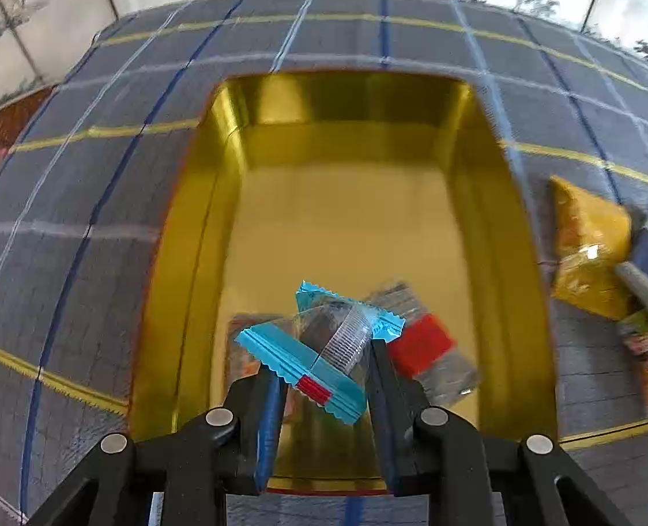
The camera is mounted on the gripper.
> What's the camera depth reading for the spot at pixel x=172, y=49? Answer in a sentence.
It's about 34.2 centimeters away.
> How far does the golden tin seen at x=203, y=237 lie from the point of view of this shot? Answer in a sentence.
The golden tin seen at x=203, y=237 sits about 20.7 centimeters away.
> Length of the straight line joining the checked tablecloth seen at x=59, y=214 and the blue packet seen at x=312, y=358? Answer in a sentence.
I get 26.1 centimeters.
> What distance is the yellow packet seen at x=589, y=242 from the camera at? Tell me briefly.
About 18.0 centimeters.
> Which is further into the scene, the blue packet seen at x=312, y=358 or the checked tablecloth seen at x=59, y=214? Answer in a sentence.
The checked tablecloth is deeper.
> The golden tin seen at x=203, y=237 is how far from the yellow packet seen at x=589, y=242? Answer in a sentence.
I get 24.3 centimeters.
